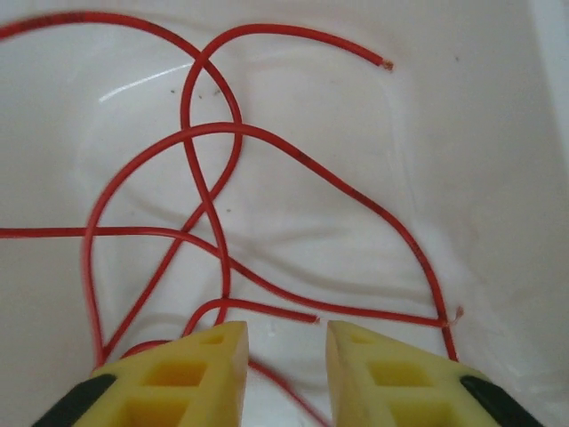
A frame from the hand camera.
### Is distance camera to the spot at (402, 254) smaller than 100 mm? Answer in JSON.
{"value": false}

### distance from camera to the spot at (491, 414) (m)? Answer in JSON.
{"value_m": 0.054}

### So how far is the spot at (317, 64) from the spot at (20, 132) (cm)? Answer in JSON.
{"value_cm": 10.4}

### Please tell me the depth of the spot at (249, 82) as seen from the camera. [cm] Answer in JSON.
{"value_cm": 12.7}

